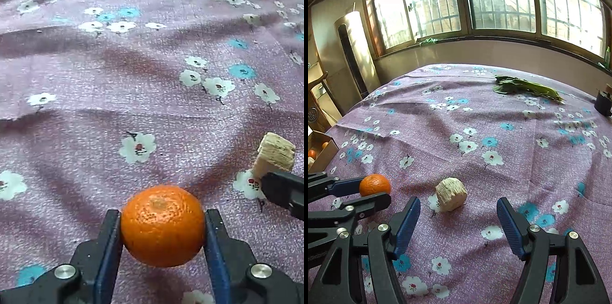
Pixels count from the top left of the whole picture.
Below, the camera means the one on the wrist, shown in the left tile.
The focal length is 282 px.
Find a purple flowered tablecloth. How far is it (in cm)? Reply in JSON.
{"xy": [72, 74], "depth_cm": 22.0}
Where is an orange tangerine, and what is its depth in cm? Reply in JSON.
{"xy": [162, 225], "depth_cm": 10.7}
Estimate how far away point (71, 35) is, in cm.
23.6
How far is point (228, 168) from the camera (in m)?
0.180
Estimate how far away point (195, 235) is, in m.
0.108
